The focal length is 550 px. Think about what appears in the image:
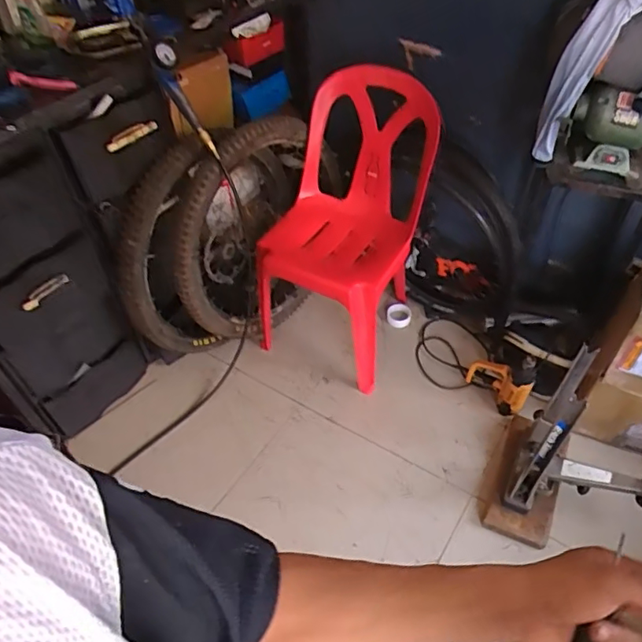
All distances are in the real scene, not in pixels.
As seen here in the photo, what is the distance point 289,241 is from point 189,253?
0.948 ft

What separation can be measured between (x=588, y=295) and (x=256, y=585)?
1.580 metres

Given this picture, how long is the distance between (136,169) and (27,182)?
277mm

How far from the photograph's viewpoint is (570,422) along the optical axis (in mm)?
1168

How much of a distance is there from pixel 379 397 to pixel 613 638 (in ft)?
4.748

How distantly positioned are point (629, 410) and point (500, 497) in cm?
44.0

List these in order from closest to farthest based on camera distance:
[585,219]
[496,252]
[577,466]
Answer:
[577,466], [585,219], [496,252]

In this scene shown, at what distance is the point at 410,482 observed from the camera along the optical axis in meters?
1.480

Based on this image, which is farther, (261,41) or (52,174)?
(261,41)

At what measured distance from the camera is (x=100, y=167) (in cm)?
137.0

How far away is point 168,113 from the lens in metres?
1.429

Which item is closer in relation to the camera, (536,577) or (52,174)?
(536,577)

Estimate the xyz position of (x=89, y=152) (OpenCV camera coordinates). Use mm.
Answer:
(-505, -372, 1350)

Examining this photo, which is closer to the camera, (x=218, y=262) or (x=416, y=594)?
(x=416, y=594)

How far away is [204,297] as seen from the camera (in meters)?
1.612

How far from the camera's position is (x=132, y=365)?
1.768m

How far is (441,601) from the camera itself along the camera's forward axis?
1.336 feet

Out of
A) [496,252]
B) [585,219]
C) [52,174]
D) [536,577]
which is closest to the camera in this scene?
[536,577]

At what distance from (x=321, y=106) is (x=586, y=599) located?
145.1 cm

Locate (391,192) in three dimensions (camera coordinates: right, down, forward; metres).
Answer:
(0.212, -0.368, 1.605)

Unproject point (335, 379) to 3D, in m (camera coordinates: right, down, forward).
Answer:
(0.058, 0.201, 1.864)

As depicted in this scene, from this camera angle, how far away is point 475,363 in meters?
1.693

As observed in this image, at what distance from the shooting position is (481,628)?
39.8 cm
